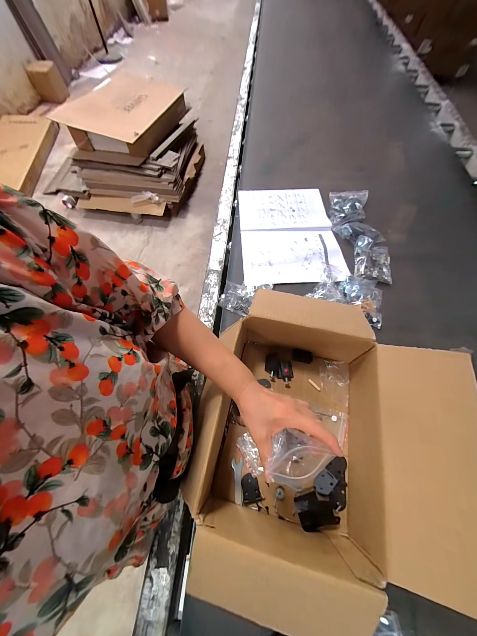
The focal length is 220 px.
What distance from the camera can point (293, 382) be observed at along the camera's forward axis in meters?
0.490

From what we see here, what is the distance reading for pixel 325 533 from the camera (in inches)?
14.35

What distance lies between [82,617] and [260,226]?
1.773m

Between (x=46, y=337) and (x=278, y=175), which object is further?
(x=278, y=175)

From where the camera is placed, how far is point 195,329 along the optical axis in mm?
345

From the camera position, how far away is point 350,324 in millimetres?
427

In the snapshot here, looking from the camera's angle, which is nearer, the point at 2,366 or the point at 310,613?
the point at 2,366

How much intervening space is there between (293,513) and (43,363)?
0.438m

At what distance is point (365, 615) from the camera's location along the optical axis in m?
0.259

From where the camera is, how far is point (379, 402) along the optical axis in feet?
1.316

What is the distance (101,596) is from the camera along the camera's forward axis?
3.141ft

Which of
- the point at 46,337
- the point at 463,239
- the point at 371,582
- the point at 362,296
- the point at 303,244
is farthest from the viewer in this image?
the point at 463,239

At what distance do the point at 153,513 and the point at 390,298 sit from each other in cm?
67.3

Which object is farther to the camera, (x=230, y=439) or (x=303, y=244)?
(x=303, y=244)

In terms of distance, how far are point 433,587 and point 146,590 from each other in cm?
39.9

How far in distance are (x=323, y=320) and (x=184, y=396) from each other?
286 mm

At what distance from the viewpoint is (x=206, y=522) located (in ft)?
0.949

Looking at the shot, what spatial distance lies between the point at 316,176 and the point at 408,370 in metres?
1.013

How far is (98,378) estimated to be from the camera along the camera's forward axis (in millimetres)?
185

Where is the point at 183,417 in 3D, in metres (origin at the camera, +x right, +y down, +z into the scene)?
(-0.084, 0.152, 0.341)

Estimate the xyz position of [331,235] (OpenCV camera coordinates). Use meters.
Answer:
(0.295, -0.262, 0.706)

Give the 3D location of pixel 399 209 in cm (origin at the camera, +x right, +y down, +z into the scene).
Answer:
(57.1, -38.4, 79.2)

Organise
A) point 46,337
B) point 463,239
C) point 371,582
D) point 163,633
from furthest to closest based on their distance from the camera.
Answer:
point 463,239
point 163,633
point 371,582
point 46,337
